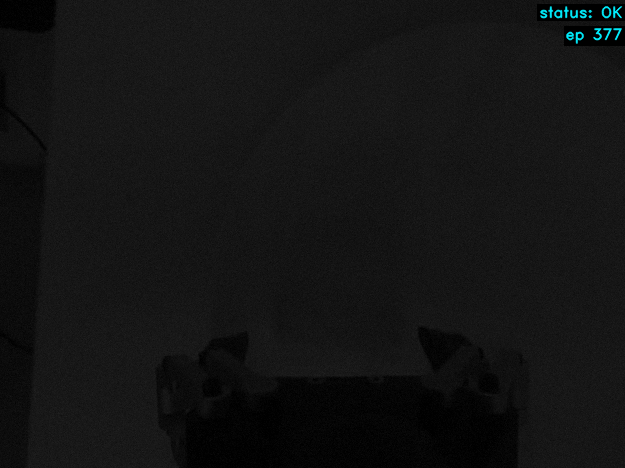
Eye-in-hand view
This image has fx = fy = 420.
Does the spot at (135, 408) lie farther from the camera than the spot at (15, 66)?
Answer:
No.
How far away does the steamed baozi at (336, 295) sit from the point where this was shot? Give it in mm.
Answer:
About 247mm.
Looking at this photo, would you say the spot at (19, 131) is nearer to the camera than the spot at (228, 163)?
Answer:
No.
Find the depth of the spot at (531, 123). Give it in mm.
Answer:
About 241mm.
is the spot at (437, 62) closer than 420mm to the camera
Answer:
Yes.
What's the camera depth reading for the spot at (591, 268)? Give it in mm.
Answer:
About 258mm.
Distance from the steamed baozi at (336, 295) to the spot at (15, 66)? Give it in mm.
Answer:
About 772mm.
